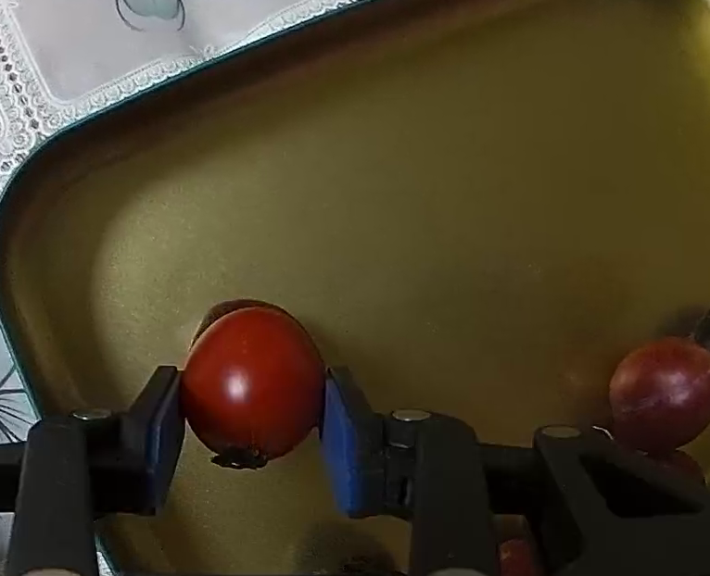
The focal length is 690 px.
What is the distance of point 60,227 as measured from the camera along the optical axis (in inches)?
7.35

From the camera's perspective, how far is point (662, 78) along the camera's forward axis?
9.59 inches

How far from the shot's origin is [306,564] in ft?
0.664

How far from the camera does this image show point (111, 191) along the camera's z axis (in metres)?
0.192

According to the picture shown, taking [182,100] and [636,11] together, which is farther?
[636,11]

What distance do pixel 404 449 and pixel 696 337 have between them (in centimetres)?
16.9

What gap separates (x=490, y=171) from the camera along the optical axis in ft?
0.736

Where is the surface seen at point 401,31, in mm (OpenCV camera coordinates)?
(16, -82, 210)

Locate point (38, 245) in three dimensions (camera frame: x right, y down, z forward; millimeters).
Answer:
(-91, -11, 183)

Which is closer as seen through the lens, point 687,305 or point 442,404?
point 442,404

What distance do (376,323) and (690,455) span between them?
129mm

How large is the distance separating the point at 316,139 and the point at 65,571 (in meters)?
0.169

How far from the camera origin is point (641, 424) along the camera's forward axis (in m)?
0.209

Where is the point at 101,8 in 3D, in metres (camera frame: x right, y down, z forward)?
(-0.085, -0.095, 0.211)

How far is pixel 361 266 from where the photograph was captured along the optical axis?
0.212 m

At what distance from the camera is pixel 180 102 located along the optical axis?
7.31 inches

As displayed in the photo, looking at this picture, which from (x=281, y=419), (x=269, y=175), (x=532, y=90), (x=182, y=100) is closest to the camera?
(x=281, y=419)

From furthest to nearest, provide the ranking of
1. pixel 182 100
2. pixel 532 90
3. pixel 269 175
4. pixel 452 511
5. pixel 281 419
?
1. pixel 532 90
2. pixel 269 175
3. pixel 182 100
4. pixel 281 419
5. pixel 452 511

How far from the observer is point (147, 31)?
8.39 inches

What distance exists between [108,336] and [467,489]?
0.454 ft

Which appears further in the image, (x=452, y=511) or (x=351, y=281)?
(x=351, y=281)

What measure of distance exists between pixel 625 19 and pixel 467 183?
0.102m

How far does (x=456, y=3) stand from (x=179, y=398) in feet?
0.510
